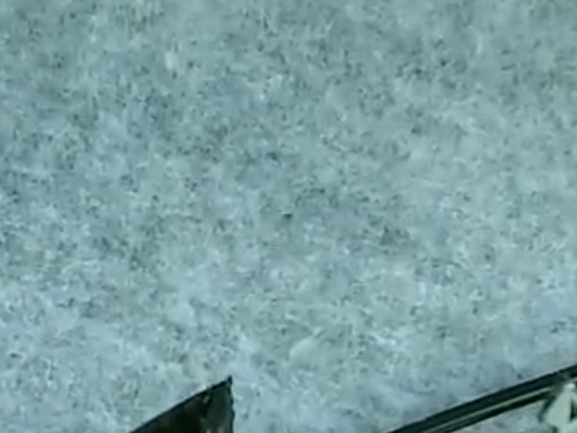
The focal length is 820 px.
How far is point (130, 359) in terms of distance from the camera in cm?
15.4

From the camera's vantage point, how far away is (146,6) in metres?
0.15

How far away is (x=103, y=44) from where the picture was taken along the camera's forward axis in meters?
0.15

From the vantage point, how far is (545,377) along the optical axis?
159mm

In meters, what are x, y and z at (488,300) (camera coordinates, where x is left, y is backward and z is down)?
(-0.038, -0.159, 0.016)

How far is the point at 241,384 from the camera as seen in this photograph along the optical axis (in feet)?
0.51

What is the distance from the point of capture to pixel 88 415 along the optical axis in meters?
0.15

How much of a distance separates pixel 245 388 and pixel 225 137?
1.87 inches

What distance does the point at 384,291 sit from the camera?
15.7 cm

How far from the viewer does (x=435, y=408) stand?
160 mm

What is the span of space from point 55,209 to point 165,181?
0.067 ft

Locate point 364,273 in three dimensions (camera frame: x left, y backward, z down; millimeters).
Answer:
(-14, -156, 11)

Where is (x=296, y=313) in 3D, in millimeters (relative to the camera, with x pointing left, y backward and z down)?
(-2, -155, 18)

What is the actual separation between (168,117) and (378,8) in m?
0.04

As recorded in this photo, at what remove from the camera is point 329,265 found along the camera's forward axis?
0.509 ft

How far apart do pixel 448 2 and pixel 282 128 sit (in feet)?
0.12

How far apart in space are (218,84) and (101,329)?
0.05 m
